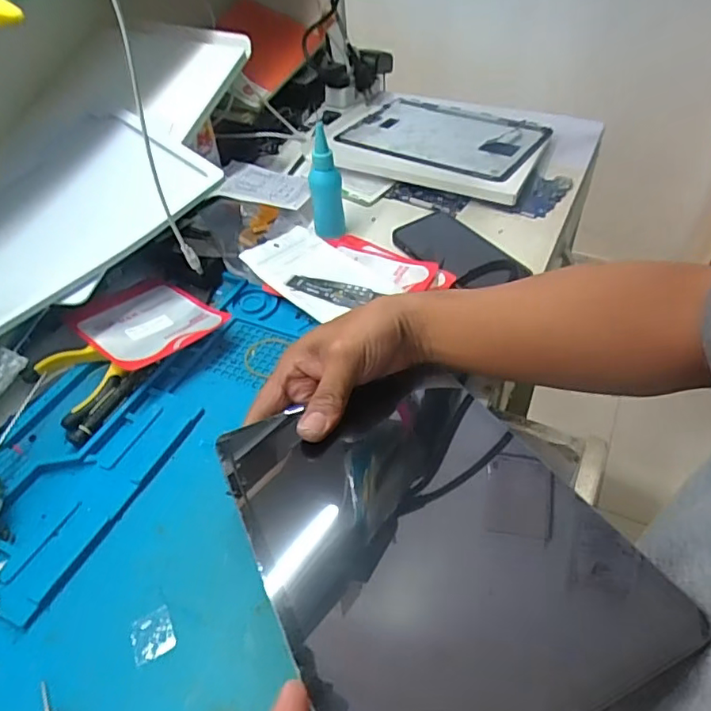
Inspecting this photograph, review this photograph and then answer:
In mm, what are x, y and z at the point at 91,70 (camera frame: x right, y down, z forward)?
(-274, -296, 581)

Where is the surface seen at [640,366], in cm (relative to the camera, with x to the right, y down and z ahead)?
(21.2, 0.9, 41.6)

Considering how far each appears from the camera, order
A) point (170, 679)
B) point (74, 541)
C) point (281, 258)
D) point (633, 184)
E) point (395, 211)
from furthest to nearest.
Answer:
point (633, 184) → point (395, 211) → point (281, 258) → point (74, 541) → point (170, 679)

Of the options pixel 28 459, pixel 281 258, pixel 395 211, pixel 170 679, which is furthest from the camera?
pixel 395 211

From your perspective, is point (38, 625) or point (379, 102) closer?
point (38, 625)

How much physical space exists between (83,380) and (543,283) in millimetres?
401

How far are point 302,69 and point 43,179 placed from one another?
40.2 cm

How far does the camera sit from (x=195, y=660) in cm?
33.5

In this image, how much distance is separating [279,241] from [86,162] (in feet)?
0.912

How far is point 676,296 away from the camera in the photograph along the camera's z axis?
39.3 cm

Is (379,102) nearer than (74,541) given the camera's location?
No

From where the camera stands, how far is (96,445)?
0.446m

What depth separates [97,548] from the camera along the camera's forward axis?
387 millimetres

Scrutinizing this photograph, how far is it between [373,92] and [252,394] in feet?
2.000

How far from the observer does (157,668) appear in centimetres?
33.4

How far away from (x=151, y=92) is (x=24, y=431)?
0.451 m

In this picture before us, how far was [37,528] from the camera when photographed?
400 mm

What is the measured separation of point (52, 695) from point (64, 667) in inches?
0.59

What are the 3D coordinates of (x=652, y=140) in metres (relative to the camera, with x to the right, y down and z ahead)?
(0.708, -0.514, 1.335)

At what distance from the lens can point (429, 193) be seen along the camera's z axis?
677mm

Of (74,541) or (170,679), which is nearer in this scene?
(170,679)

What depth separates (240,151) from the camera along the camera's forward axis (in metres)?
0.742

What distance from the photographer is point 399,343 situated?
419mm
